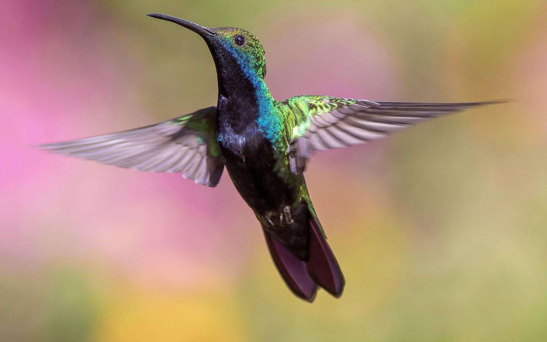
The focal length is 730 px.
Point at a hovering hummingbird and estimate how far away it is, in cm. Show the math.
Position in the image: (259, 151)
Opposite edges: (42, 144), (499, 102)
Size in the image = √((499 − 42)² + (144 − 102)²) = 459 px
Actual size ≈ 11.5 cm
Depth = focal length × actual size / size in the image = 730 × 11.5 / 459 = 18.3 cm
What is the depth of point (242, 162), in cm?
16.9
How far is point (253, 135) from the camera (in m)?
0.168
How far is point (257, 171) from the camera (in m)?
0.172
